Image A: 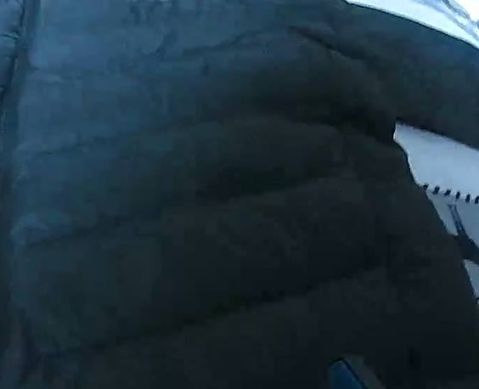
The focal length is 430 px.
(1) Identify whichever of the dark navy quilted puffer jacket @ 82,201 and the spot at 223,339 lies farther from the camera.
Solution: The dark navy quilted puffer jacket @ 82,201
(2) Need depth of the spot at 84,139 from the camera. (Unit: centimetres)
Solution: 22.2 cm
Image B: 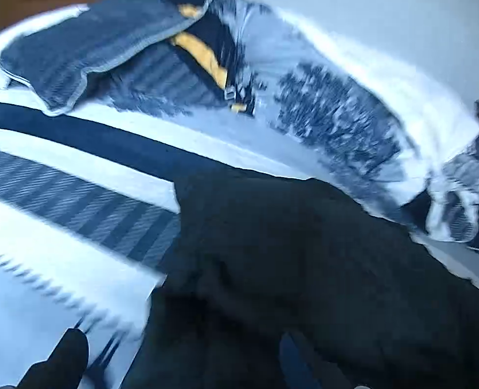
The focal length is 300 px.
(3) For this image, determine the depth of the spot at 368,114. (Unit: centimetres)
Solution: 64.2 cm
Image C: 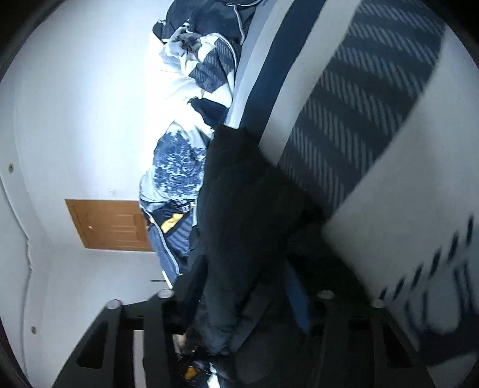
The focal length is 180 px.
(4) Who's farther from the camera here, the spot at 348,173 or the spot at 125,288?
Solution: The spot at 125,288
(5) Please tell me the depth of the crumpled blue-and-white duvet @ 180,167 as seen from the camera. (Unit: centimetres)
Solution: 62.9 cm
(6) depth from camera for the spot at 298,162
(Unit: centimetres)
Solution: 16.2 cm
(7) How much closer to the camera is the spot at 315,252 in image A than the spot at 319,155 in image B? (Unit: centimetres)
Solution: 47.7 cm
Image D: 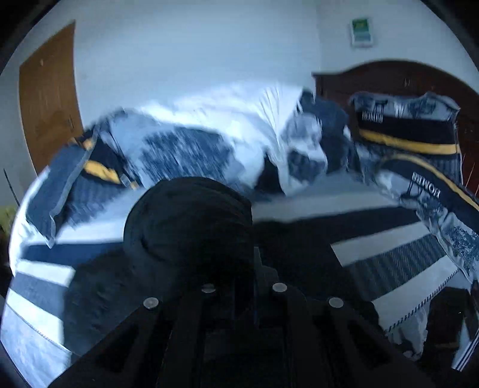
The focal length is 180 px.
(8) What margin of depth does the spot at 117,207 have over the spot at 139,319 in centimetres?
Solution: 48.2 cm
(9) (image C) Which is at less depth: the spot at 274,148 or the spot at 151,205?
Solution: The spot at 274,148
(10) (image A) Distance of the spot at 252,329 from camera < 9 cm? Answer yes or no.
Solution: No
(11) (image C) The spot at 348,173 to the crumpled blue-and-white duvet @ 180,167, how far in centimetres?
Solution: 61.4 cm
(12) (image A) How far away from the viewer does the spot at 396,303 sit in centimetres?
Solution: 20.2 cm
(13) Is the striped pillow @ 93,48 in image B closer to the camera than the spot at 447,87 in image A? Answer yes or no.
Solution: No
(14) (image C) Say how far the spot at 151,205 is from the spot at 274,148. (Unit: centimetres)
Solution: 86.5 cm
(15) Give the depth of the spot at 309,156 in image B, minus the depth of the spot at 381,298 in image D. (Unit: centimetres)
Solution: 43.1 cm
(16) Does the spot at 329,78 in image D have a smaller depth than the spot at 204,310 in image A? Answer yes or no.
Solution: No
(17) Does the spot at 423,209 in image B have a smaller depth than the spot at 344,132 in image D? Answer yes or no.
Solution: Yes
